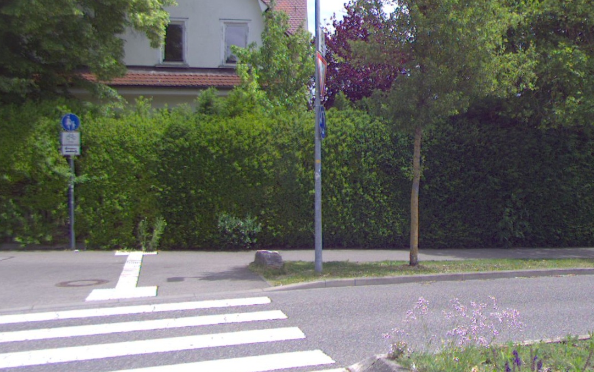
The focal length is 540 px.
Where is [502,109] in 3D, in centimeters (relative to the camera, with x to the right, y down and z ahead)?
(561, -201, 1412)

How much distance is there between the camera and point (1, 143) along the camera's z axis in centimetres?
1429

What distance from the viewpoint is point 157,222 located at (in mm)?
14187

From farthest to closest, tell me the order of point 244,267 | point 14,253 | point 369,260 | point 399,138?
1. point 399,138
2. point 14,253
3. point 369,260
4. point 244,267

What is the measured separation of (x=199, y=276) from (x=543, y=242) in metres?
9.44

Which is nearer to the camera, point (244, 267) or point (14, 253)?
point (244, 267)

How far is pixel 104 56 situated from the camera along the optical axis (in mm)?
14760

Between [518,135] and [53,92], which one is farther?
[53,92]

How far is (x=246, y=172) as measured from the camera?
14.2 meters

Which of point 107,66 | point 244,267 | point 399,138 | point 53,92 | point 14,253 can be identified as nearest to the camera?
point 244,267

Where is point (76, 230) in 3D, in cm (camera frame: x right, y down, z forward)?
(-537, 107, 1467)

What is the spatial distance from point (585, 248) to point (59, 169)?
43.1ft

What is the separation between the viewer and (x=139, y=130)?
47.4 feet

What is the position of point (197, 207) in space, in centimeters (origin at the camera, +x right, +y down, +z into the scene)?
(-243, 52, 1428)

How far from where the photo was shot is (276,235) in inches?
560

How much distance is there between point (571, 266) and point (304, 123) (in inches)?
291

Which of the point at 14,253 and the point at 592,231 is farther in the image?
the point at 592,231

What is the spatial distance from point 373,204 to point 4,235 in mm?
9104

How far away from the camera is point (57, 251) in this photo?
13.1 meters

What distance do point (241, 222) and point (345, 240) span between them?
106 inches

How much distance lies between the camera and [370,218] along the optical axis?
45.9 ft

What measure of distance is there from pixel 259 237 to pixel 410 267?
569 cm

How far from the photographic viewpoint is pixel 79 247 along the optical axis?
45.4 feet
